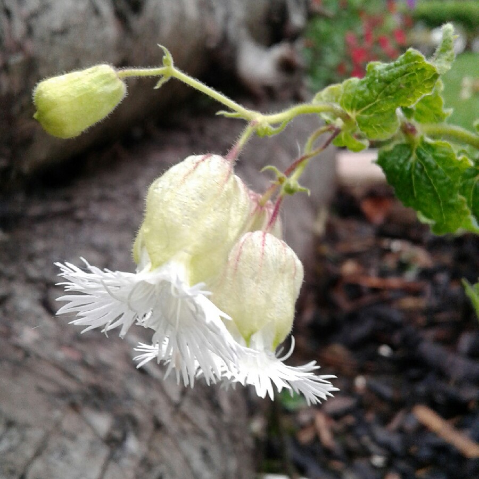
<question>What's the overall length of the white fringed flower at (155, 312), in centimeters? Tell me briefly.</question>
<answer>3.2cm end to end.</answer>
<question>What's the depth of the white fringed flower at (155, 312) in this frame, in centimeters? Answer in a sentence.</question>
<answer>The white fringed flower at (155, 312) sits about 13.3cm away.</answer>
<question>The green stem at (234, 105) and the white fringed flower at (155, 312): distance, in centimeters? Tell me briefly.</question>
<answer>Around 3.9cm.</answer>
